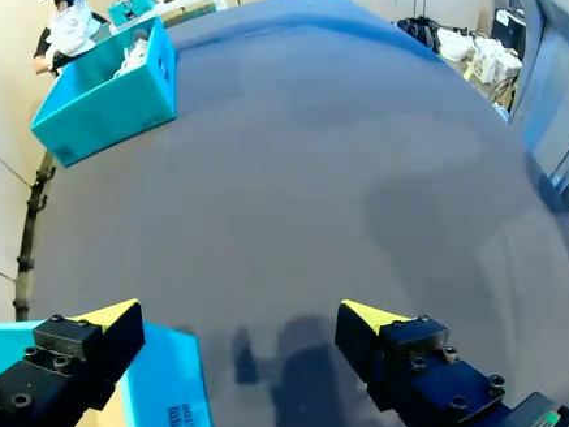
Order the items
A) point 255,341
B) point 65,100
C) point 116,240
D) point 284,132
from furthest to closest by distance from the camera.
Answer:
point 65,100 → point 284,132 → point 116,240 → point 255,341

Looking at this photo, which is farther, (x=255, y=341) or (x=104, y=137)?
(x=104, y=137)

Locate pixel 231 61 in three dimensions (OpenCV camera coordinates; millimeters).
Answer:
(-119, -367, 585)

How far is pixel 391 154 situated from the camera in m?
0.392

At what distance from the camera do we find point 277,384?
0.257 metres

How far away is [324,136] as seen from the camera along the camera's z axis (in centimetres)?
42.3

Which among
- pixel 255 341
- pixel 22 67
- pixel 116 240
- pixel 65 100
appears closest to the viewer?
pixel 255 341

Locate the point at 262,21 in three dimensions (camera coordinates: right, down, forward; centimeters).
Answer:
(-4.7, -59.8, 70.9)

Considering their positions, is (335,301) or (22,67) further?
(22,67)

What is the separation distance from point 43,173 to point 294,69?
232.2 centimetres

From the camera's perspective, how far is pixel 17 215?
4.101ft

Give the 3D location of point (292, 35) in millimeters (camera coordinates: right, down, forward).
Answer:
(37, -471, 627)

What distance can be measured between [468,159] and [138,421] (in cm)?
52.0

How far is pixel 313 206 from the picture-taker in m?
0.364

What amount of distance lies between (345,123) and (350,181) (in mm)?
120

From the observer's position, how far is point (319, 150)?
16.15 inches

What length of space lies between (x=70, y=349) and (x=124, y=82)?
0.481 metres

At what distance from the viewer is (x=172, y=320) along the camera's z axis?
0.302m

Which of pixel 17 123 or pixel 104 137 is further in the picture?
pixel 17 123

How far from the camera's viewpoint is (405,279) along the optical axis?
0.986 feet

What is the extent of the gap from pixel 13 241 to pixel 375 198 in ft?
6.765

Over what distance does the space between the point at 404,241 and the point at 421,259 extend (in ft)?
0.106

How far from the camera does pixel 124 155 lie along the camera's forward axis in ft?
1.527
